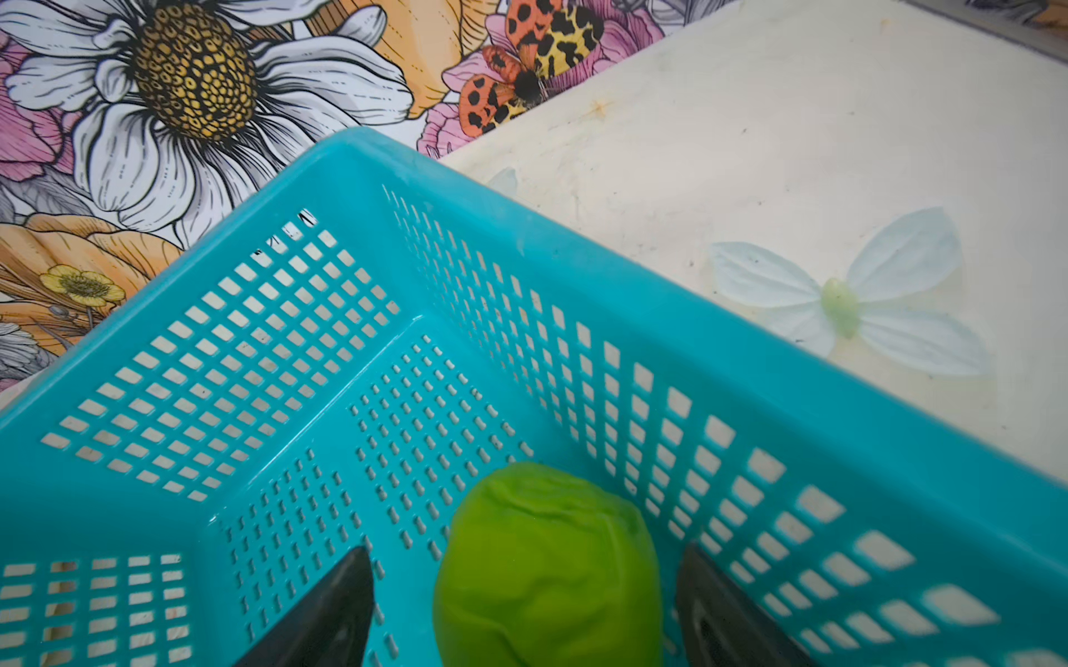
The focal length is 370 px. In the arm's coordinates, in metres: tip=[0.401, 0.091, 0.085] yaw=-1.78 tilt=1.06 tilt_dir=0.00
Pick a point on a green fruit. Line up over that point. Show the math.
Green fruit: at (547, 593)
Spot straight below the gripper: (525, 568)
Error right in the image ~ 0.005 m
Error up in the image ~ -0.006 m
Image right, in the arm's axes = (cos(yaw), sin(yaw)) = (cos(-1.78), sin(-1.78)) = (-0.208, -0.978)
Image up, in the arm's axes = (-sin(yaw), cos(yaw)) = (0.978, -0.208)
Move = error right * image right + error up * image up = 0.005 * (-0.208, -0.978) + (-0.006) * (0.978, -0.208) = (-0.007, -0.004) m
Goal = tip + move = (0.401, 0.091) + (-0.007, -0.004) = (0.394, 0.087) m
Distance to move = sqrt((-0.007)**2 + (-0.004)**2) = 0.008 m
Lined up to begin with (within 0.02 m)? 0.008 < 0.02, so yes
